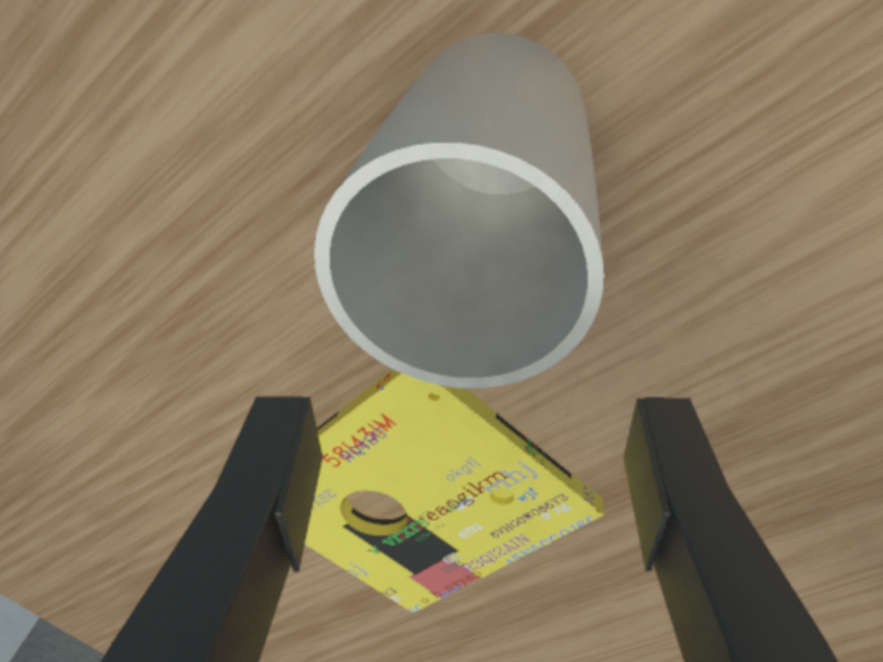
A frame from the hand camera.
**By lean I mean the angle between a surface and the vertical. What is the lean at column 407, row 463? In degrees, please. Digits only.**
90

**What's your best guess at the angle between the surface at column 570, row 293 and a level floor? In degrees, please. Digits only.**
90

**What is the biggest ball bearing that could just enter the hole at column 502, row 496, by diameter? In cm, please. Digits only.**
1.4

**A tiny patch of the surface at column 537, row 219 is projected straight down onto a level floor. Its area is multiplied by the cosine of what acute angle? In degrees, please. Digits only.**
88

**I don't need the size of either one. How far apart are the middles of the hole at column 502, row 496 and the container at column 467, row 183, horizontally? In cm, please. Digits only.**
21.7

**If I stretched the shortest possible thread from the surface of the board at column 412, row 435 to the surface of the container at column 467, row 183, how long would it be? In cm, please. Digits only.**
9.3

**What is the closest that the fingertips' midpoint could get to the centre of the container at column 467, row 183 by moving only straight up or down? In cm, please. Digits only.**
1.1

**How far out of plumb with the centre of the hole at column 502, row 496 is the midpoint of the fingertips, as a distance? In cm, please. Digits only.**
21.7

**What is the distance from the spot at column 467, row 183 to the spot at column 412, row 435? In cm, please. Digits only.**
14.9

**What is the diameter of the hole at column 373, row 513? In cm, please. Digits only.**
4.1

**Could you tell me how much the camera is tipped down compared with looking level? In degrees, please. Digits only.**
51

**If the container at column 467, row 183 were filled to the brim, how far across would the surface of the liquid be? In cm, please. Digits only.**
7.0

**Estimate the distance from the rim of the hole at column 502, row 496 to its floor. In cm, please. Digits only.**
0.5

